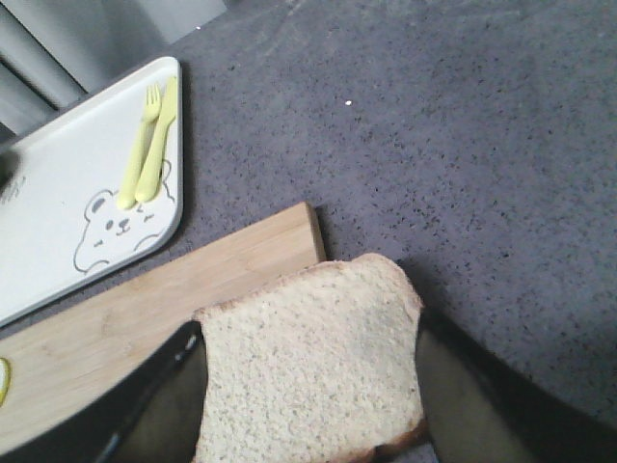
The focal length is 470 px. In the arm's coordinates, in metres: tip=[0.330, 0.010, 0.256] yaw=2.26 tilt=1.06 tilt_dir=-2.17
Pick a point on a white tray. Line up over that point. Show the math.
White tray: at (65, 233)
Where the gripper would land: (462, 456)
Error right in the picture ≈ -0.333 m
Error up in the picture ≈ 0.225 m
Picture right, in the arm's axes = (cos(yaw), sin(yaw)) = (cos(2.26), sin(2.26)) = (-0.636, 0.772)
Picture up, in the arm's axes = (-sin(yaw), cos(yaw)) = (-0.772, -0.636)
Move = error right * picture right + error up * picture up = -0.333 * (-0.636, 0.772) + 0.225 * (-0.772, -0.636) = (0.038, -0.400) m
Target = tip + move = (0.330, 0.010) + (0.038, -0.400) = (0.368, -0.390) m
Length of the move = sqrt(0.038^2 + (-0.400)^2) = 0.402 m
Already lined up (within 0.02 m)? 0.402 >= 0.02, so no
